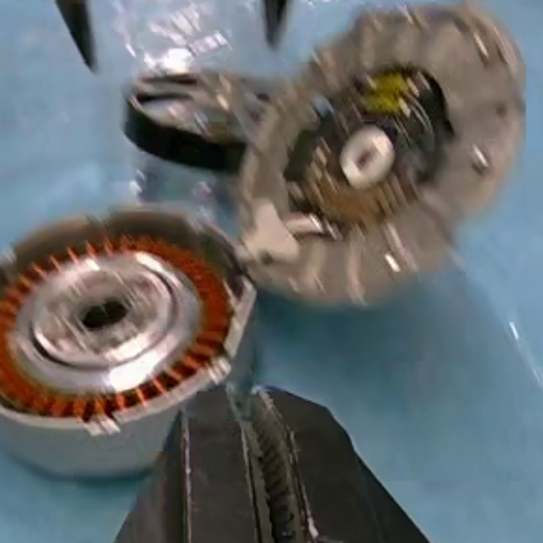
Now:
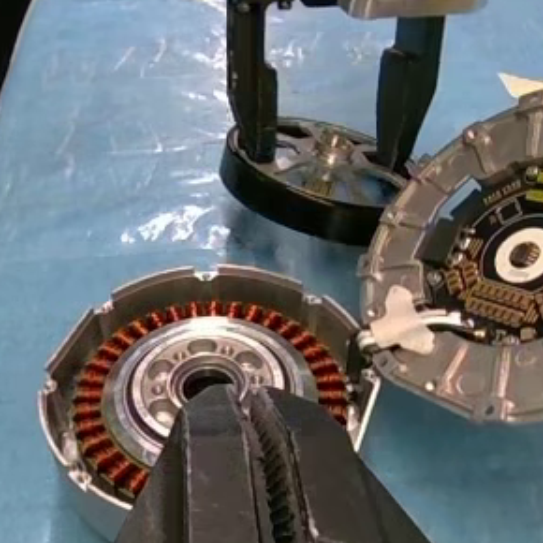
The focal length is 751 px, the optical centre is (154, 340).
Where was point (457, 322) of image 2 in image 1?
[316, 226]
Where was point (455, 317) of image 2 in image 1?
[314, 221]
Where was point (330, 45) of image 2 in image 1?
[225, 5]
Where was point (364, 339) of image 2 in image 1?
[241, 256]
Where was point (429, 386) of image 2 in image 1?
[297, 288]
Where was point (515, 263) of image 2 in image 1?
[360, 165]
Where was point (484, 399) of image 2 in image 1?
[341, 290]
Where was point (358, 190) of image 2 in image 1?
[240, 128]
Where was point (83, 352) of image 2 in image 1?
out of view
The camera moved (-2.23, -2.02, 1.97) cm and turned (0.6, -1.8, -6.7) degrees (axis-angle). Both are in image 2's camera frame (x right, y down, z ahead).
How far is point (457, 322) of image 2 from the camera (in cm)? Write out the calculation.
In image 1: (316, 226)
Lens distortion: small
Corrected for the turn = (316, 226) rotated by (-0.6, 1.8, 6.7) degrees = (352, 254)
Shift in x = 352 - 457 = -105 px
Pixels from centre = 352 - 154 = 198 px
Depth = (focal length * move right - pixels from centre * move ahead) / shift = (751 * (-2.23) - 198 * 1.97) / (-105) = (-1674.73 - 390.06) / (-105) = -2064.79 / (-105) = 19.7 cm
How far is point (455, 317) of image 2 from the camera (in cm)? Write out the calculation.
In image 1: (314, 221)
Lens distortion: small
Corrected for the turn = (314, 221) rotated by (-0.6, 1.8, 6.7) degrees = (351, 249)
Shift in x = 351 - 455 = -104 px
Pixels from centre = 351 - 154 = 197 px
Depth = (focal length * move right - pixels from centre * move ahead) / shift = (751 * (-2.23) - 197 * 1.97) / (-104) = (-1674.73 - 388.09) / (-104) = -2062.82 / (-104) = 19.8 cm
